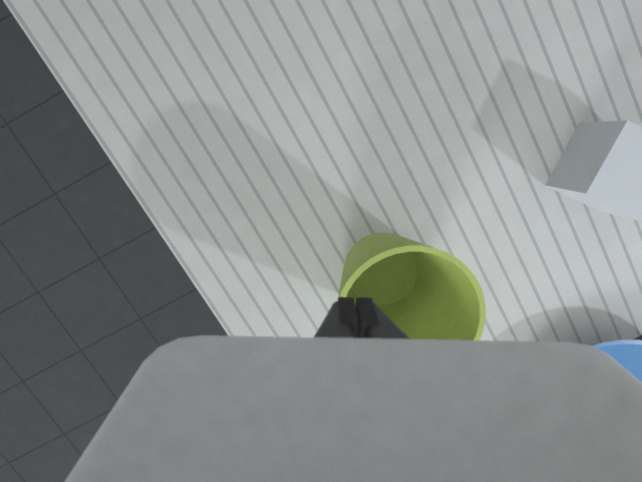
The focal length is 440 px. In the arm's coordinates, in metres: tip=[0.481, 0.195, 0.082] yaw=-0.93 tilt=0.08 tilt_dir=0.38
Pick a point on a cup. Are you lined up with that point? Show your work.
Cup: at (415, 287)
Spot straight below the gripper: (332, 233)
Offset right in the picture ≈ 0.056 m
Offset up in the picture ≈ -0.035 m
Picture right, in the arm's axes = (cos(yaw), sin(yaw)) = (cos(-0.93), sin(-0.93)) = (0.598, -0.802)
Picture up, in the arm's axes = (-sin(yaw), cos(yaw)) = (0.802, 0.598)
Move = offset right × picture right + offset up × picture up = 0.056 × (0.598, -0.802) + (-0.035) × (0.802, 0.598) = (0.005, -0.066) m
Goal = tip + move = (0.481, 0.195) + (0.005, -0.066) = (0.486, 0.129) m
Distance to move = √(0.005² + (-0.066)²) = 0.066 m
Lined up (within 0.02 m)? 0.066 ≥ 0.02, so no
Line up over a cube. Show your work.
Cube: at (603, 168)
Spot straight below the gripper: (332, 233)
Offset right in the picture ≈ 0.146 m
Offset up in the picture ≈ 0.049 m
Picture right, in the arm's axes = (cos(yaw), sin(yaw)) = (cos(-0.93), sin(-0.93)) = (0.598, -0.802)
Picture up, in the arm's axes = (-sin(yaw), cos(yaw)) = (0.802, 0.598)
Move = offset right × picture right + offset up × picture up = 0.146 × (0.598, -0.802) + 0.049 × (0.802, 0.598) = (0.127, -0.088) m
Goal = tip + move = (0.481, 0.195) + (0.127, -0.088) = (0.608, 0.107) m
Distance to move = √(0.127² + (-0.088)²) = 0.155 m
Already lined up (within 0.02 m)? 0.155 ≥ 0.02, so no
